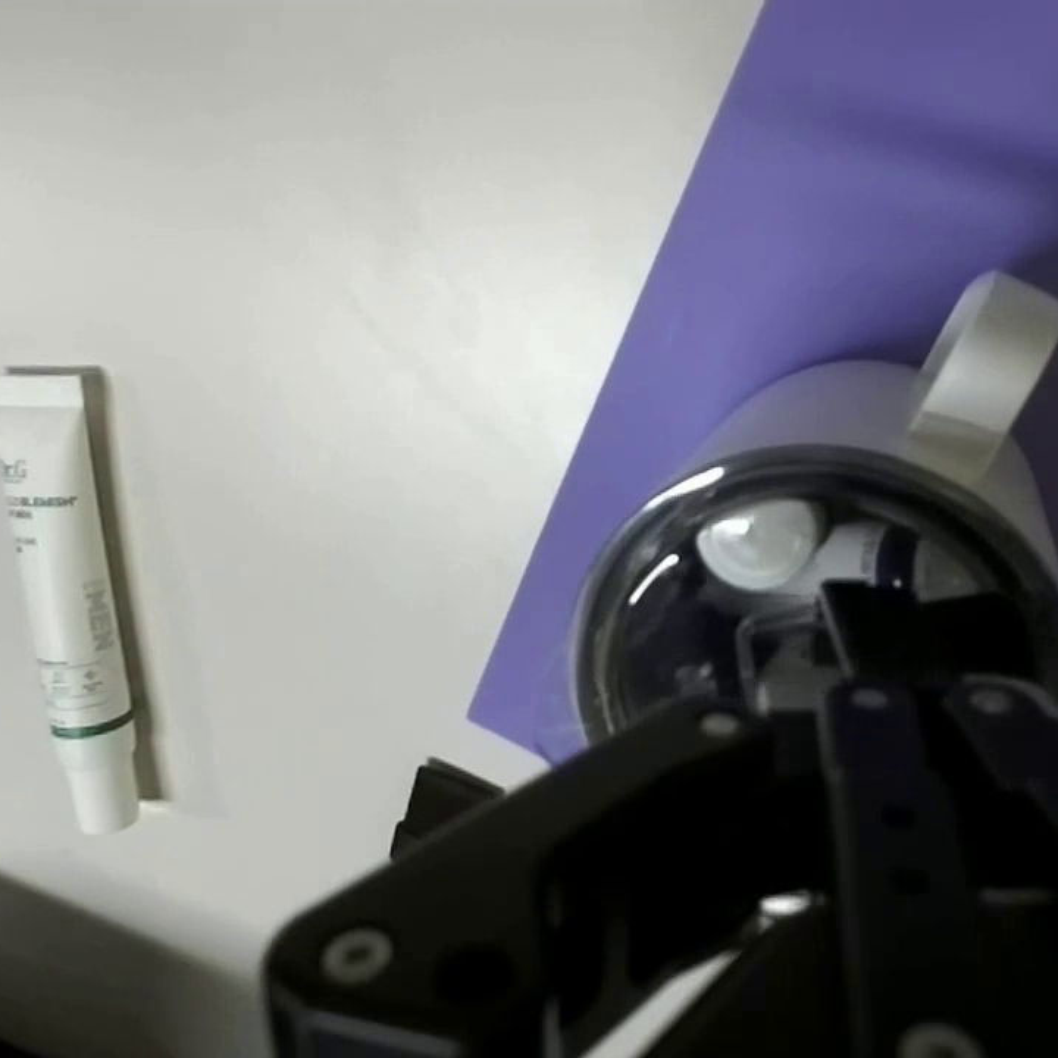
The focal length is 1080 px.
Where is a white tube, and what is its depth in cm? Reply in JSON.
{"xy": [34, 401], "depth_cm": 31.1}
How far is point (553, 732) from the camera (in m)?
0.310
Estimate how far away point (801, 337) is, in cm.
26.0
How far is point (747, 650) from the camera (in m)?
0.187
